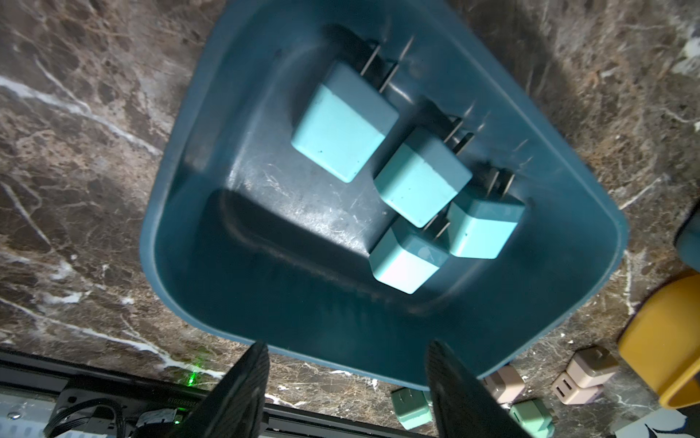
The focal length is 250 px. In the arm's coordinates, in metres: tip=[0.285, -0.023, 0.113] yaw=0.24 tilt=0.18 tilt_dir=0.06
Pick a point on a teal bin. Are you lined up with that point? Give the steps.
Teal bin: pixel (261, 236)
Spot straight below the gripper: (322, 222)
Offset right in the picture ≈ -0.044 m
Offset up in the picture ≈ -0.007 m
Picture right, in the arm's axes = (cos(yaw), sin(yaw)) = (cos(0.24), sin(0.24)) = (0.971, 0.238)
Picture up, in the arm's axes = (-sin(yaw), cos(yaw)) = (-0.238, 0.971)
Move = offset right · picture right + offset up · picture up = -0.044 · (0.971, 0.238) + (-0.007) · (-0.238, 0.971) = (-0.041, -0.017) m
Goal = tip + move = (0.285, -0.023) + (-0.041, -0.017) = (0.244, -0.040) m
Distance to move = √((-0.041)² + (-0.017)²) = 0.044 m
Lined up (within 0.02 m)? 0.044 ≥ 0.02, so no
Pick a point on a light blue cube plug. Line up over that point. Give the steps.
Light blue cube plug: pixel (348, 119)
Spot straight below the gripper: (322, 222)
Offset right in the picture ≈ 0.014 m
Offset up in the picture ≈ 0.071 m
Picture right, in the arm's axes = (cos(yaw), sin(yaw)) = (cos(0.24), sin(0.24)) = (0.971, 0.238)
Picture up, in the arm's axes = (-sin(yaw), cos(yaw)) = (-0.238, 0.971)
Move = offset right · picture right + offset up · picture up = 0.014 · (0.971, 0.238) + 0.071 · (-0.238, 0.971) = (-0.003, 0.072) m
Goal = tip + move = (0.285, -0.023) + (-0.003, 0.072) = (0.282, 0.049) m
Distance to move = √((-0.003)² + 0.072²) = 0.072 m
Already lined up (within 0.02 m)? 0.072 ≥ 0.02, so no
